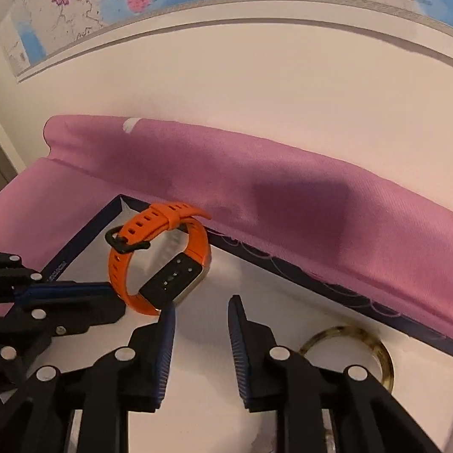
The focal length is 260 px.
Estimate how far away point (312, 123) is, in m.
0.156
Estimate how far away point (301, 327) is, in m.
0.134
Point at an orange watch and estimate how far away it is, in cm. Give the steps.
Position in the image: (181, 274)
Edge pixels: (138, 214), (186, 293)
Size in the image = √((186 − 138)² + (293 − 214)²) = 92 px
Actual size ≈ 5.3 cm
Depth = focal length × actual size / size in the image = 260 × 5.3 / 92 = 15.0 cm
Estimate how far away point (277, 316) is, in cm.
14.3
